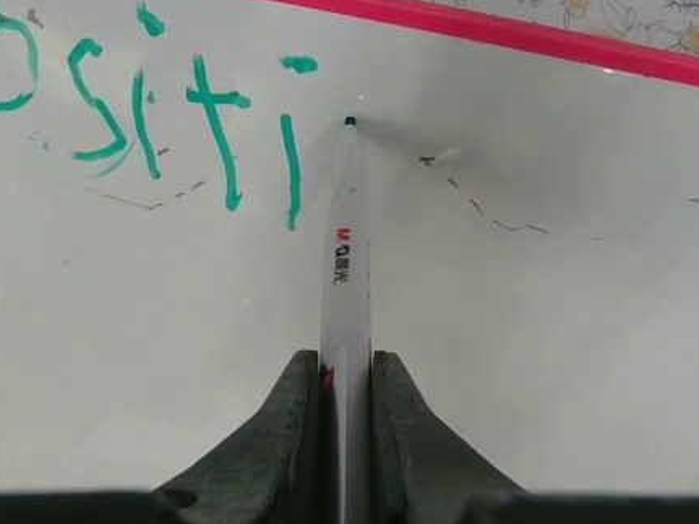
Which is further off, the spot at x=643, y=360 or the slim pen-shaped marker at x=344, y=263? Answer in JSON.
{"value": "spot at x=643, y=360"}
Depth estimate for the spot at x=668, y=461, please. Use m. Answer in JSON.
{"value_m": 0.25}
Now determine: the spot at x=323, y=468 or the spot at x=222, y=107, which is farther from the camera? Answer in JSON.
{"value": "spot at x=222, y=107"}
Is the spot at x=570, y=107 less than 0.4m from the camera? Answer in JSON.
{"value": true}
nearer the camera? the spot at x=526, y=297 or the spot at x=536, y=151
Answer in JSON.
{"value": "spot at x=536, y=151"}
The slim pen-shaped marker at x=344, y=263 to the spot at x=526, y=297, how far? Use m. Answer in JSON.
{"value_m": 0.08}
